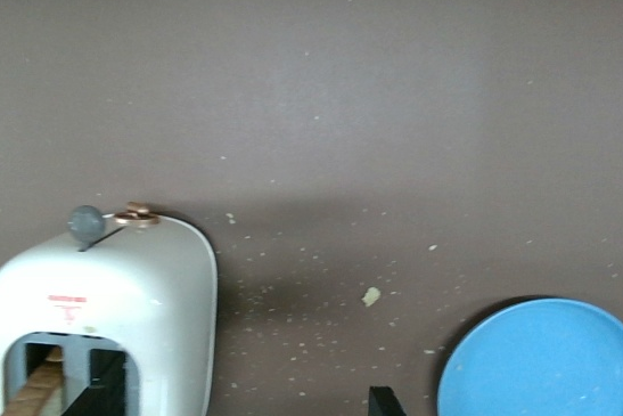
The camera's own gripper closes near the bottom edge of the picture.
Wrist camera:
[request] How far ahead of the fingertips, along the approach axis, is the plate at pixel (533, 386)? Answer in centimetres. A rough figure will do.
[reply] 27
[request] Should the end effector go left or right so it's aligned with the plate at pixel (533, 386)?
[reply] right
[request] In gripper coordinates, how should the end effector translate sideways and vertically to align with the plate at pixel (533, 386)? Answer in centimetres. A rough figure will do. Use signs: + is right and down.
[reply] 28, 12
